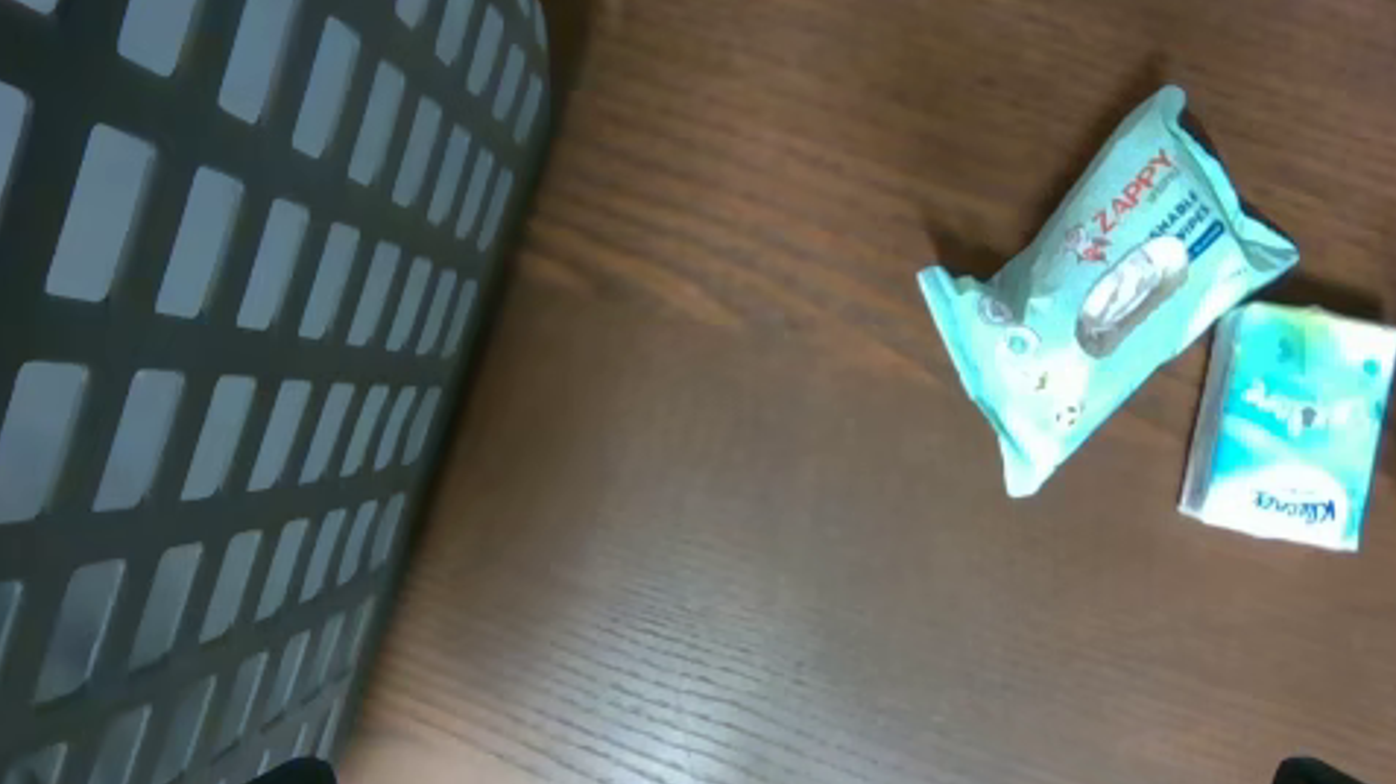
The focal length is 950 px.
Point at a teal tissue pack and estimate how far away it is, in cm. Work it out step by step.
Position in the image: (1300, 364)
Opposite edges: (1266, 538), (1313, 311)
Apparent size = √((1313 − 1266)² + (538 − 311)²) = 232 px
Real size ≈ 7.4 cm
Depth = focal length × real size ÷ apparent size = 950 × 7.4 ÷ 232 = 30.3 cm
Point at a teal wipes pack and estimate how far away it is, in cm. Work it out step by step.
Position in the image: (1151, 255)
Opposite edges: (965, 390), (1233, 187)
Apparent size = √((1233 − 965)² + (390 − 187)²) = 336 px
Real size ≈ 10.4 cm
Depth = focal length × real size ÷ apparent size = 950 × 10.4 ÷ 336 = 29.4 cm
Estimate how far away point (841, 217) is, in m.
0.34
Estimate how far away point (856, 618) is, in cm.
34.6
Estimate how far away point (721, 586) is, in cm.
34.9
